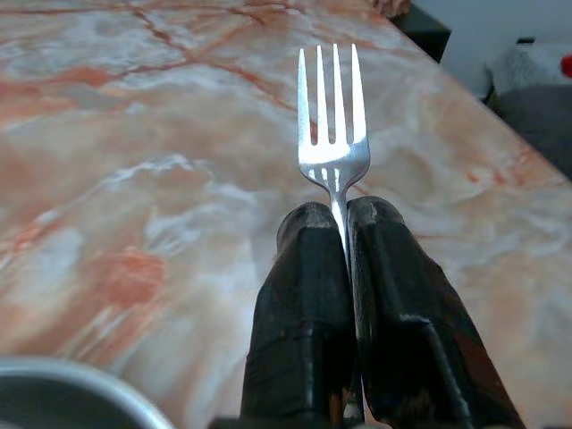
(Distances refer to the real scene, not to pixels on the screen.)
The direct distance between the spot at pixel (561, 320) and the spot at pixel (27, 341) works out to thirty centimetres.
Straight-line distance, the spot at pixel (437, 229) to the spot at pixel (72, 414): twenty-three centimetres.
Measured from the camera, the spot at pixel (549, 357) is nineteen centimetres away.
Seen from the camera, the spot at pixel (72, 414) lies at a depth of fourteen centimetres.
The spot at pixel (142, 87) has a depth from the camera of thirty-seven centimetres.
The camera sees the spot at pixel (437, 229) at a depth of twenty-five centimetres.
